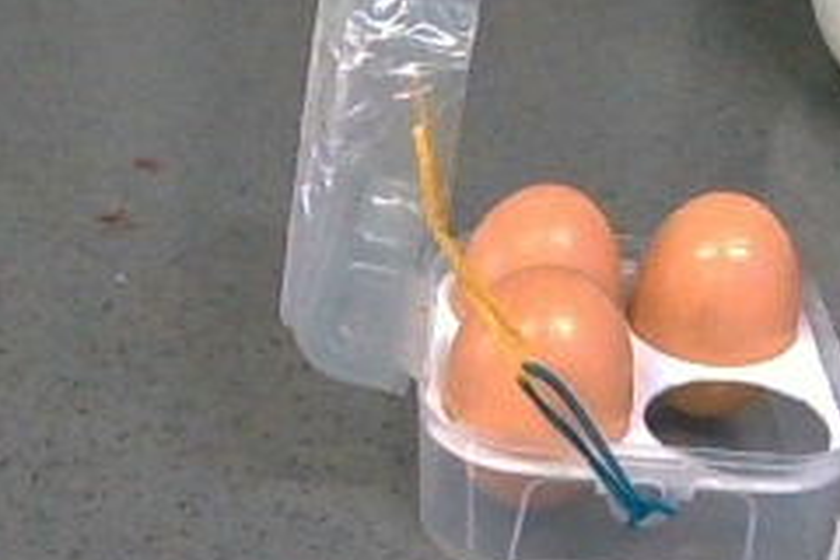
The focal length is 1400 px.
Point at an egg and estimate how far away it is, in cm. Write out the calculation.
Location: (537, 225)
Edge pixels: (480, 227), (619, 245)
Apparent size = √((619 − 480)² + (245 − 227)²) = 140 px
Physical size ≈ 3.4 cm
Depth = focal length × physical size ÷ apparent size = 1400 × 3.4 ÷ 140 = 34.0 cm
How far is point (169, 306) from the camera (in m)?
0.41
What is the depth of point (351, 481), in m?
0.34
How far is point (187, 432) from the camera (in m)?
0.35
